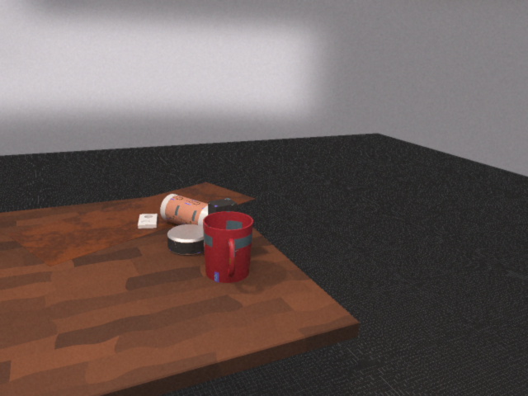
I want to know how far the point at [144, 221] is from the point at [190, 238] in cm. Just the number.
19.7

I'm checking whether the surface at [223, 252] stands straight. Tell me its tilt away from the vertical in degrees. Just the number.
2

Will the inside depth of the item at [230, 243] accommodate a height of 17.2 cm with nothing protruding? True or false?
False

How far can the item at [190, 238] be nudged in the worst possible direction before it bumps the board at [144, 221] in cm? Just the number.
8.5

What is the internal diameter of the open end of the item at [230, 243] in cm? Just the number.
8.4

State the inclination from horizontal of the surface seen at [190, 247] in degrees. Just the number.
90

